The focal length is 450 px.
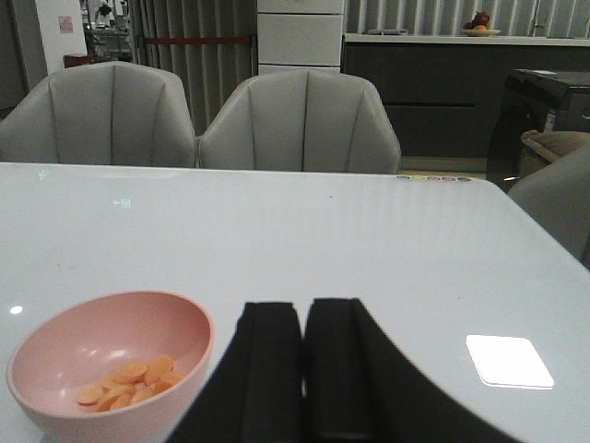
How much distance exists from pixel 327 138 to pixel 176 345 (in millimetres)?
829

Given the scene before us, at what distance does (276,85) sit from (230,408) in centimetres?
112.1

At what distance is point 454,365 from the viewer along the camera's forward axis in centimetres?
38.7

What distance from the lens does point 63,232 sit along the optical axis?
2.031 feet

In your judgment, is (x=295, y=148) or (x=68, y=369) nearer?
(x=68, y=369)

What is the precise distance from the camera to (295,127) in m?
1.151

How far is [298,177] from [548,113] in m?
1.242

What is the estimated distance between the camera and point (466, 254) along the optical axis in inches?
22.85

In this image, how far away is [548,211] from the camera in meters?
0.734

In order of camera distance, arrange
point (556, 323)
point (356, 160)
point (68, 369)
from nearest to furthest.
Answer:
1. point (68, 369)
2. point (556, 323)
3. point (356, 160)

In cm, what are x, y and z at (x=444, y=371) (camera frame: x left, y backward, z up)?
(-12.7, -38.1, -13.4)

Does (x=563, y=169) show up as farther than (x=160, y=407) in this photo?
Yes

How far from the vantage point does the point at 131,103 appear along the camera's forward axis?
115.2cm

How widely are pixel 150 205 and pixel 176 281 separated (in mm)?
243

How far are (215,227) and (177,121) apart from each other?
532 millimetres

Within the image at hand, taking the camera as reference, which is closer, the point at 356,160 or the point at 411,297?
the point at 411,297

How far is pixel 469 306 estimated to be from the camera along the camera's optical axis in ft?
1.545

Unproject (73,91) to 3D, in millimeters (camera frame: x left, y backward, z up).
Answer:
(548, -1146, 298)

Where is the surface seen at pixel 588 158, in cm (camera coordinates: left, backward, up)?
(-46.5, -71.8, 8.2)

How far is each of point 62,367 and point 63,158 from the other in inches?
38.07

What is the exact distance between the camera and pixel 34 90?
112.8 cm

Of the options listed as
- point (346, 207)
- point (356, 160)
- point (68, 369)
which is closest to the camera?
point (68, 369)

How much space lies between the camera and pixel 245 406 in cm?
7.6
